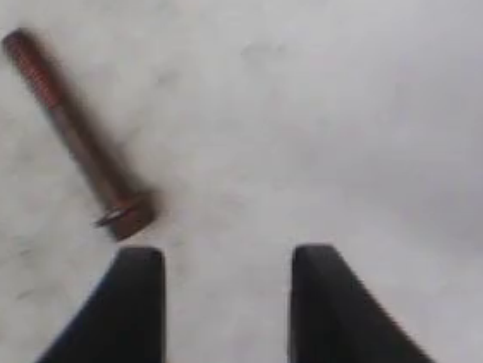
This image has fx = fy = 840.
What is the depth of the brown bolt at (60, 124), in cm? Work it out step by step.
True span ≈ 7.2 cm
Edges: (2, 44), (139, 231)
Span in the image = √((139 − 2)² + (231 − 44)²) = 232 px
Depth = focal length × true span / span in the image = 840 × 7.2 / 232 = 26.1 cm
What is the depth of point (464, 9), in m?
0.256
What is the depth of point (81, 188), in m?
0.272
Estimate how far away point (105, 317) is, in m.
0.093
